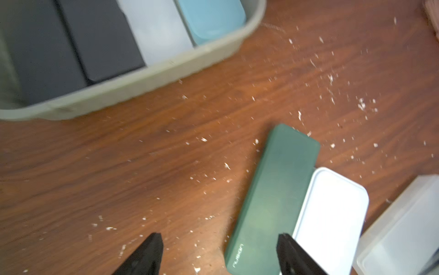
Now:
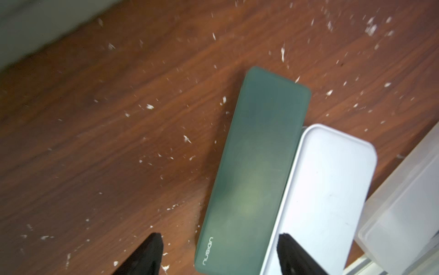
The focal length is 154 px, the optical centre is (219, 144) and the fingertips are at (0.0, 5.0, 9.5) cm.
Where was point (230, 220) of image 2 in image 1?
[256, 233]
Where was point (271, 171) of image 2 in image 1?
[289, 198]
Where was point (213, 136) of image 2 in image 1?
[246, 167]
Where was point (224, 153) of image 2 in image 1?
[254, 181]
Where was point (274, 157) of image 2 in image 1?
[291, 188]
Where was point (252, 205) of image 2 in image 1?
[274, 222]
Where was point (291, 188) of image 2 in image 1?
[304, 213]
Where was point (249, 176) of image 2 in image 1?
[272, 200]
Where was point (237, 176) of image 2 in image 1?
[263, 199]
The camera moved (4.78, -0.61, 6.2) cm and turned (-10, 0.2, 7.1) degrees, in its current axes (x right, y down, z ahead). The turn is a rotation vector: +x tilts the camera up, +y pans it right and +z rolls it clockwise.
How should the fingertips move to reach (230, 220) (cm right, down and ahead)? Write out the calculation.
Match in image 1: (256, 233)
Lens distortion: small
With the camera's turn undone = (256, 233) rotated by (10, -0.2, -7.1) degrees = (261, 195)
Disparity in x = 261 − 230 = 31 px
Pixels from centre = 261 − 219 = 42 px
Depth = (focal length × move right − pixels from centre × move ahead) ÷ disparity = (154 × 4.78 − 42 × 6.2) ÷ 31 = (736.12 − 260.4) ÷ 31 = 475.72 ÷ 31 = 15.3 cm
Right of the camera ≈ 1.1 cm
Down from the camera ≈ 7.1 cm
Offset = (right, down, depth) − fingertips = (1.1, 7.1, 15.3) − (0.0, 5.0, 9.5) = (1.1, 2.1, 5.8) cm
If I closed now, would that point be between the fingertips? no
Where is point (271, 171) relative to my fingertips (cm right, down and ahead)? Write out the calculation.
Match in image 1: (289, 198)
Lens distortion: small
With the camera's turn undone = (289, 198) rotated by (10, -0.2, -7.1) degrees = (290, 161)
Disparity in x = 290 − 271 = 19 px
Pixels from centre = 290 − 219 = 71 px
Depth = (focal length × move right − pixels from centre × move ahead) ÷ disparity = (154 × 4.78 − 71 × 6.2) ÷ 19 = (736.12 − 440.2) ÷ 19 = 295.92 ÷ 19 = 15.6 cm
Right of the camera = (x − centre x) × depth ÷ focal length = (271 − 219) × 15.6 ÷ 154 = 5.3 cm
Down from the camera = (y − centre y) × depth ÷ focal length = (171 − 144) × 15.6 ÷ 154 = 2.7 cm
Offset = (right, down, depth) − fingertips = (5.3, 2.7, 15.6) − (0.0, 5.0, 9.5) = (5.3, -2.3, 6.1) cm
If I closed now, would that point be between the fingertips? no
